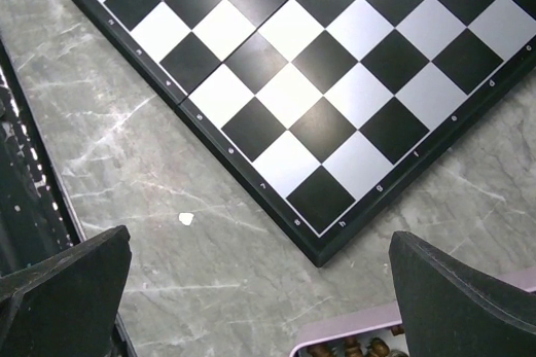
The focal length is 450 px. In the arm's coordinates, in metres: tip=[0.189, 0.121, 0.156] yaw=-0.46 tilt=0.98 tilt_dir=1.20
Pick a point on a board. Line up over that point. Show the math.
Board: pixel (328, 50)
Going straight down, the gripper lands at: (294, 237)
Error right in the picture ≈ 0.023 m
Error up in the picture ≈ 0.121 m
Picture right, in the arm's axes = (cos(yaw), sin(yaw)) = (cos(-0.46), sin(-0.46)) = (0.896, -0.444)
Picture up, in the arm's axes = (-sin(yaw), cos(yaw)) = (0.444, 0.896)
Move = error right * picture right + error up * picture up = 0.023 * (0.896, -0.444) + 0.121 * (0.444, 0.896) = (0.074, 0.098) m
Goal = tip + move = (0.189, 0.121) + (0.074, 0.098) = (0.263, 0.219) m
Distance to move = sqrt(0.074^2 + 0.098^2) = 0.123 m
Lined up before the move (within 0.02 m)? 0.123 >= 0.02, so no
